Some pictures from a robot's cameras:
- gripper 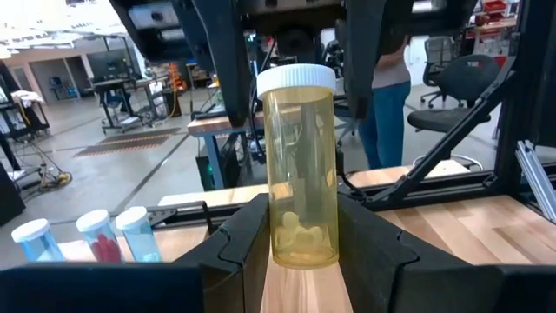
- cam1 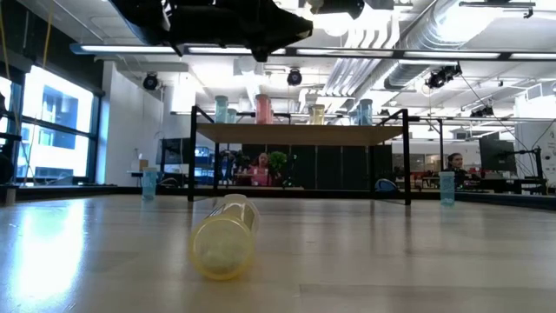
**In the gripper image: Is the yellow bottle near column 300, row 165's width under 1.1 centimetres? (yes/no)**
no

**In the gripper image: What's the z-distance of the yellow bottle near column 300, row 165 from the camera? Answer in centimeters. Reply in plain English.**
In camera coordinates, the yellow bottle near column 300, row 165 has a depth of 9.3 centimetres.

